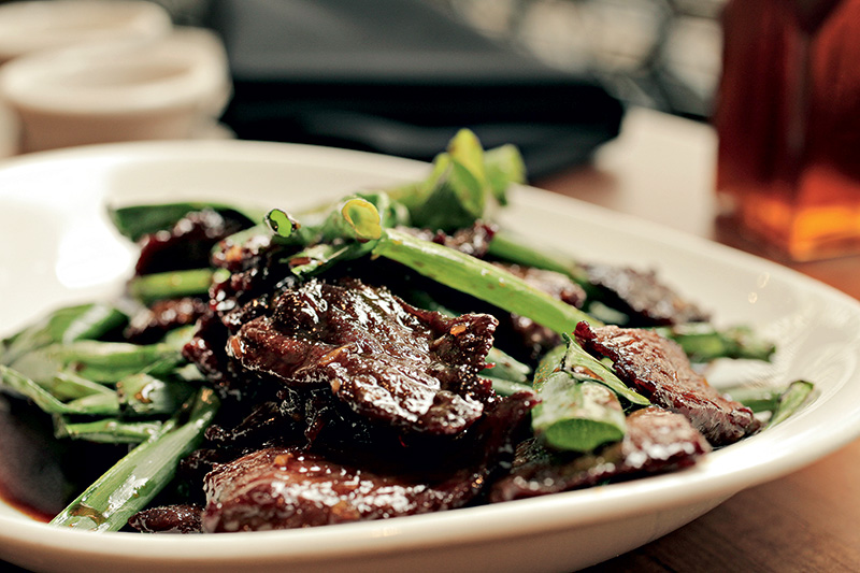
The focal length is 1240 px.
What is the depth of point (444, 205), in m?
0.379
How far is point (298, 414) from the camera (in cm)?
28.7
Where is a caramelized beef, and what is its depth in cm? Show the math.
Location: (358, 485)
Edge pixels: (203, 514), (519, 437)
Apparent size = sqrt((519 - 203)^2 + (514 - 437)^2) = 325 px
Real size ≈ 7.0 cm
Depth = focal length * real size / apparent size = 1240 * 7.0 / 325 = 26.7 cm
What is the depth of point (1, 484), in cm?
30.9
